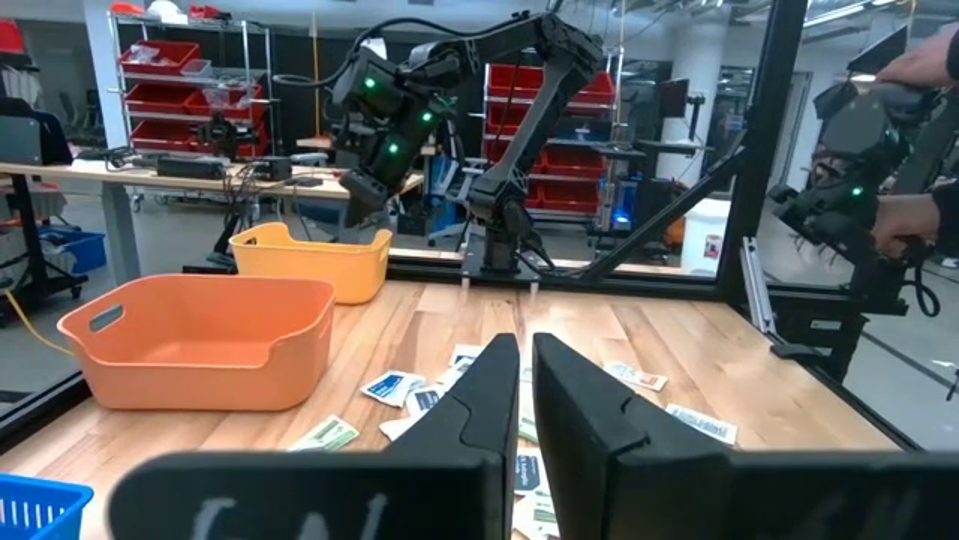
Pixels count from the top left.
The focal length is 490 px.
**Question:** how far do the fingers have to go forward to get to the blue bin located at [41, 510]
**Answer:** 10.0 centimetres

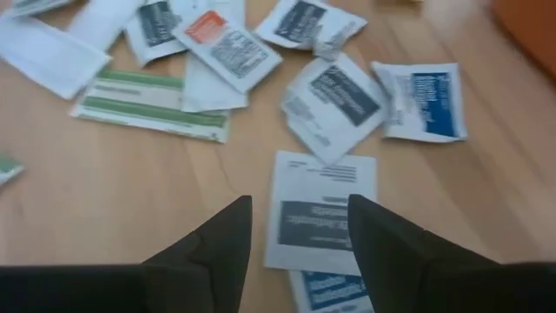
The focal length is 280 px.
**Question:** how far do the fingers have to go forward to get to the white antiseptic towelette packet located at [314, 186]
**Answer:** 2.7 centimetres

